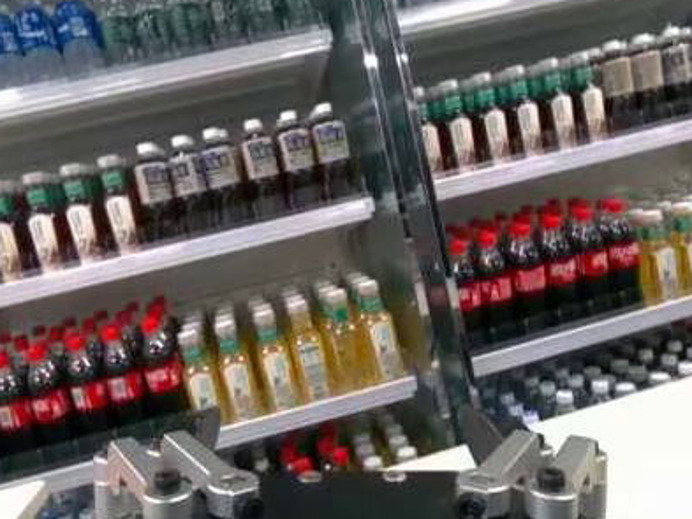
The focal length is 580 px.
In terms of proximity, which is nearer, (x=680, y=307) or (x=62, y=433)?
(x=62, y=433)

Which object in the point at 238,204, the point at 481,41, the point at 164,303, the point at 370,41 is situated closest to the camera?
the point at 370,41

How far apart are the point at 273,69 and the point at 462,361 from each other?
2.202ft

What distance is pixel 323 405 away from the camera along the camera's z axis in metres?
1.09

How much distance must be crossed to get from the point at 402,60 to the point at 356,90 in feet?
0.32

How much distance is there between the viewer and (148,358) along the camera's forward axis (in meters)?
1.06

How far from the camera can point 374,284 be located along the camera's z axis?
45.06 inches

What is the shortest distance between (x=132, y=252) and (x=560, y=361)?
0.98 m

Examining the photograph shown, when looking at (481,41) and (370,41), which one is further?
(481,41)

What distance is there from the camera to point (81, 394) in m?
1.03

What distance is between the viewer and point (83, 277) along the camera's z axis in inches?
40.57

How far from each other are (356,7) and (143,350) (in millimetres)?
717

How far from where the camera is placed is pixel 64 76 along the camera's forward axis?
3.491 ft

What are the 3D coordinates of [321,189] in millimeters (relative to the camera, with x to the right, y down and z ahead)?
(-51, -138, 1156)

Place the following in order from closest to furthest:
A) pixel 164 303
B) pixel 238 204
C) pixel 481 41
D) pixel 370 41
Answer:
pixel 370 41 < pixel 238 204 < pixel 164 303 < pixel 481 41

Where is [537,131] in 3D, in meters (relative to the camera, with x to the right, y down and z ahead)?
(0.386, -0.259, 1.212)

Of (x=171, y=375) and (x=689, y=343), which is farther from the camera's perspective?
(x=689, y=343)

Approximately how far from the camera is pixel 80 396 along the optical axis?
103.2cm

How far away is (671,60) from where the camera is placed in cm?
126.5

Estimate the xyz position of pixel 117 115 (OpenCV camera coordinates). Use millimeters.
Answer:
(-485, -305, 1204)

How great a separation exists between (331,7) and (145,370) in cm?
75.5

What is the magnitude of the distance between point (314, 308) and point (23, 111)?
66.8 centimetres

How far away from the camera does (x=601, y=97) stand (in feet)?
4.06
